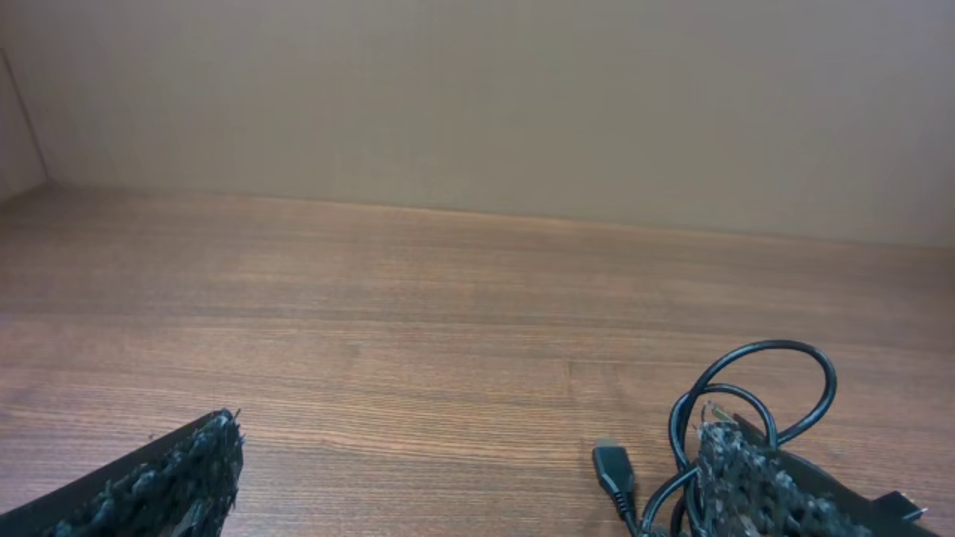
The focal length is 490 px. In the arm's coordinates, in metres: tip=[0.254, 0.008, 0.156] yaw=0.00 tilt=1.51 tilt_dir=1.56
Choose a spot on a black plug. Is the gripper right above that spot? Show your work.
Black plug: pixel (612, 461)
Going straight down, the gripper lands: below the picture
Error right in the picture ≈ 0.091 m
Error up in the picture ≈ 0.127 m
Picture right, in the arm's axes = (cos(yaw), sin(yaw)) = (cos(0.00), sin(0.00)) = (1.000, 0.000)
Picture up, in the arm's axes = (-sin(yaw), cos(yaw)) = (0.000, 1.000)
Move = error right × picture right + error up × picture up = 0.091 × (1.000, 0.000) + 0.127 × (0.000, 1.000) = (0.091, 0.127) m
New position = tip + move = (0.254, 0.008) + (0.091, 0.127) = (0.345, 0.135) m
Length of the move = √(0.091² + 0.127²) = 0.156 m
Lined up (within 0.02 m)? 0.156 ≥ 0.02, so no
